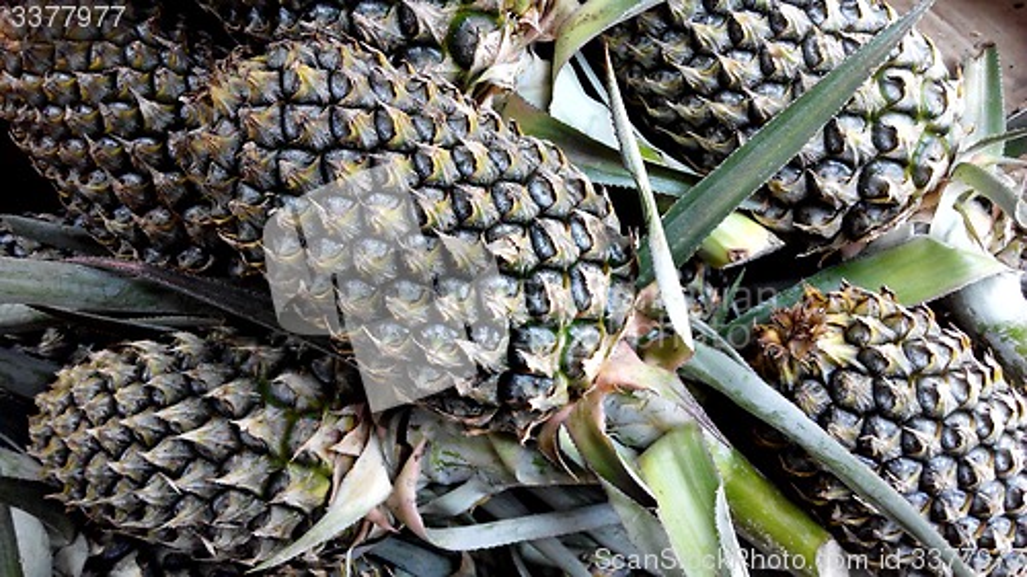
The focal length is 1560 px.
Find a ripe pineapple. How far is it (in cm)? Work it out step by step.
Pixel: (428, 218)
Endpoints: (210, 79), (600, 358)
Span in the image = √((600 − 210)² + (358 − 79)²) = 480 px
True span ≈ 19.2 cm
Distance = focal length × true span ÷ span in the image = 1560 × 19.2 ÷ 480 = 62.4 cm
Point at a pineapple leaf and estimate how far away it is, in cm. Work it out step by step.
Pixel: (650, 214)
Endpoints: (604, 46), (691, 350)
Span in the image = √((691 − 604)² + (350 − 46)²) = 316 px
True span ≈ 12.8 cm
Distance = focal length × true span ÷ span in the image = 1560 × 12.8 ÷ 316 = 63.2 cm
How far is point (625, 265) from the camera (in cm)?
66.6
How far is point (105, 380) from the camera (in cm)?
67.1
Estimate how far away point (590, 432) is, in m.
0.658
